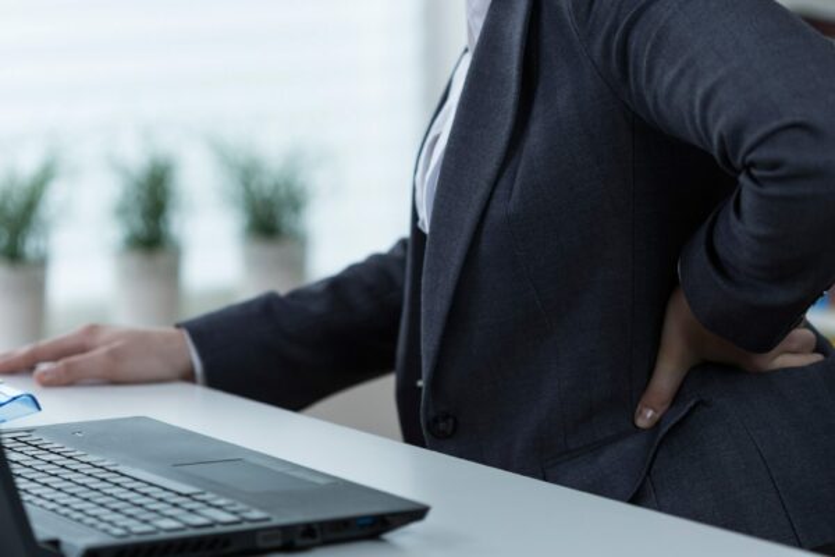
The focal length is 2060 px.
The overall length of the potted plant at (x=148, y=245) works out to 0.8 feet.
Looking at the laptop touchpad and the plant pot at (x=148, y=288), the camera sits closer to the laptop touchpad.
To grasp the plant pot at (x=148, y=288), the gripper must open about 0.3 feet.
